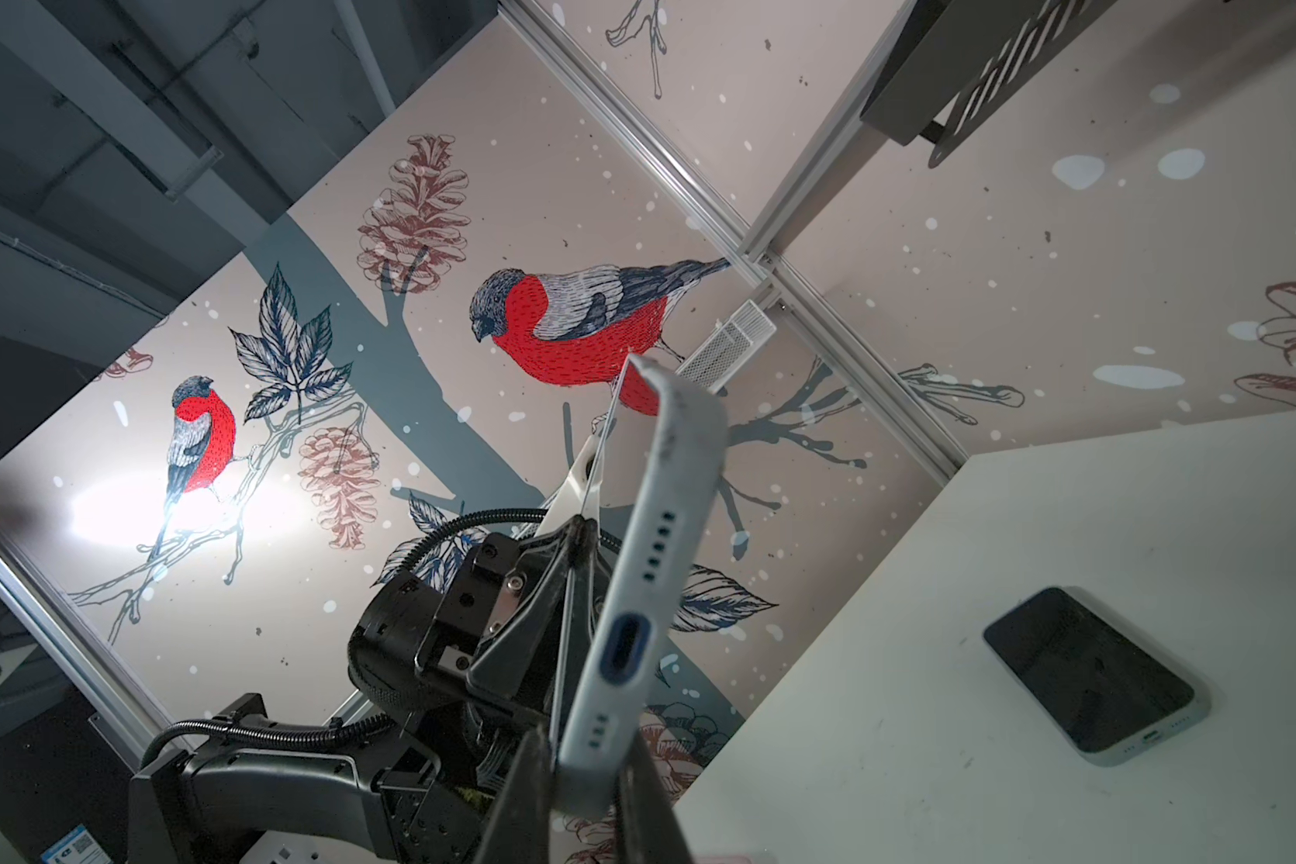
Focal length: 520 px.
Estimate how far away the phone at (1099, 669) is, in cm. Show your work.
True size: about 13.8 cm
Opposite edges: (1036, 595), (1160, 742)
Apparent size = sqrt((1160 - 1036)^2 + (742 - 595)^2) = 192 px
Distance from the camera = focal length * true size / apparent size = 520 * 13.8 / 192 = 37.4 cm
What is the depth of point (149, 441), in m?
0.738
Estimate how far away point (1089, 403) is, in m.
0.555
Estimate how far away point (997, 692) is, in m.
0.428
